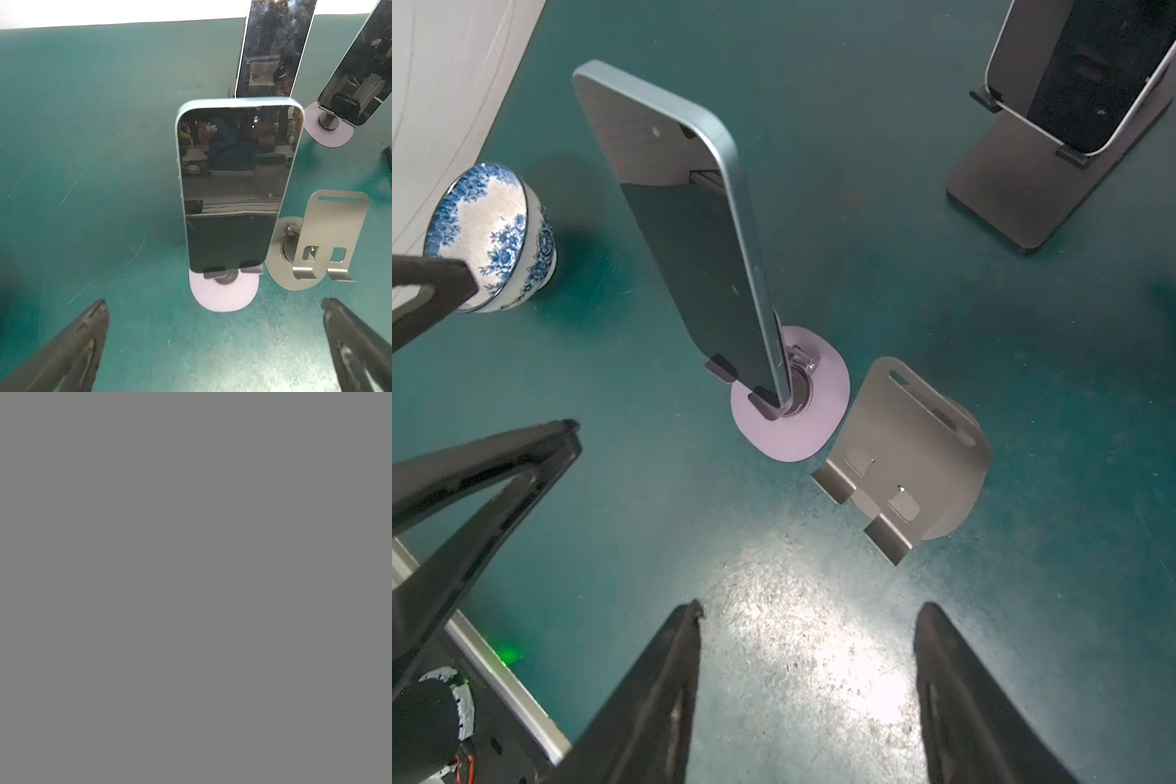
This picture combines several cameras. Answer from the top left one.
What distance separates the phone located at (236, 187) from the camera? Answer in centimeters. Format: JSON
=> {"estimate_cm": 14.1}
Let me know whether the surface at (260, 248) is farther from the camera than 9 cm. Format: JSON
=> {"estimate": true}
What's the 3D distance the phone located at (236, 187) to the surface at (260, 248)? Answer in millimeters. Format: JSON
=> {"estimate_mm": 72}
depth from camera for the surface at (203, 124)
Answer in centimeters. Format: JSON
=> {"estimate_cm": 11.3}
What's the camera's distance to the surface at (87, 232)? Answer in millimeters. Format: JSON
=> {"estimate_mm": 280}
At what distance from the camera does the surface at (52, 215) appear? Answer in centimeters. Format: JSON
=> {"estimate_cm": 28.7}
